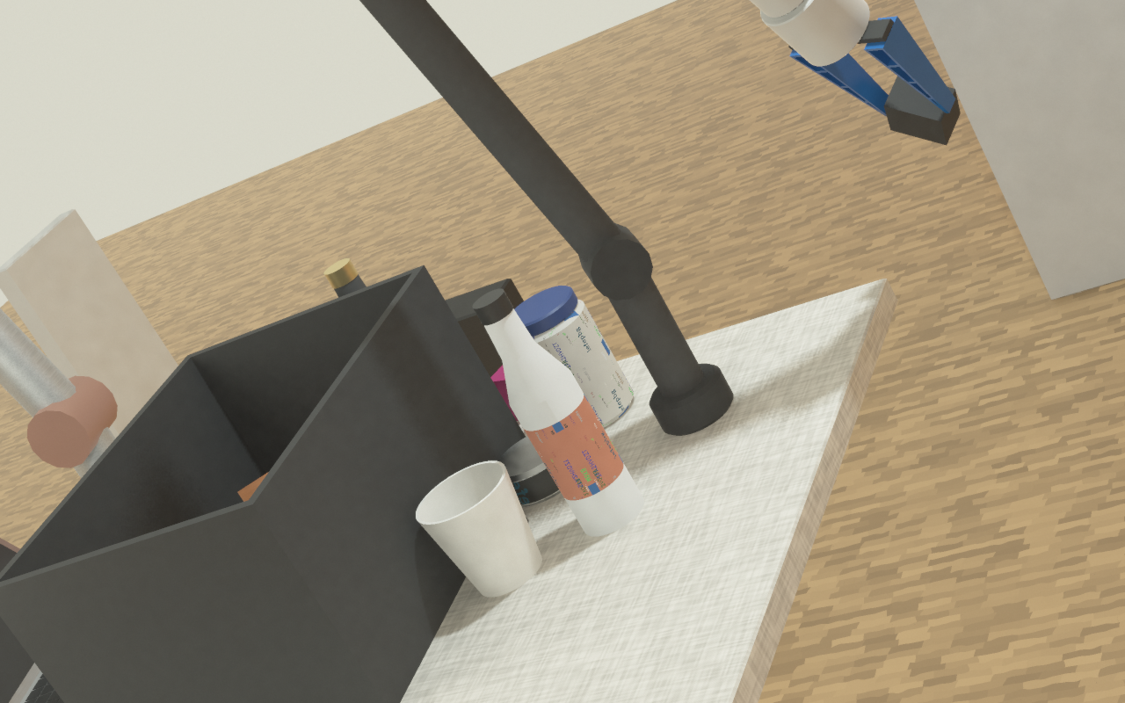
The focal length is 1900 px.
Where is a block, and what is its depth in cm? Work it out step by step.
Location: (919, 114)
Opposite edges: (886, 99), (957, 118)
Size in pixels = √((957 − 886)² + (118 − 99)²) = 73 px
True size ≈ 6.6 cm
Distance from the camera = focal length × true size ÷ size in pixels = 1900 × 6.6 ÷ 73 = 171.8 cm
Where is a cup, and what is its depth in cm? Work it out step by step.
Location: (482, 530)
Opposite edges: (451, 474), (510, 591)
Size in pixels = √((510 − 451)² + (591 − 474)²) = 131 px
True size ≈ 11.9 cm
Distance from the camera = focal length × true size ÷ size in pixels = 1900 × 11.9 ÷ 131 = 172.6 cm
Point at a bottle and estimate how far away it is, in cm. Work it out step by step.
Location: (561, 423)
Opposite edges: (485, 295), (621, 526)
Size in pixels = √((621 − 485)² + (526 − 295)²) = 268 px
True size ≈ 23.6 cm
Distance from the camera = focal length × true size ÷ size in pixels = 1900 × 23.6 ÷ 268 = 167.3 cm
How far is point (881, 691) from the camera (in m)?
2.50
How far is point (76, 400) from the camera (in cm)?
214.8
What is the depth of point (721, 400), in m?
1.73
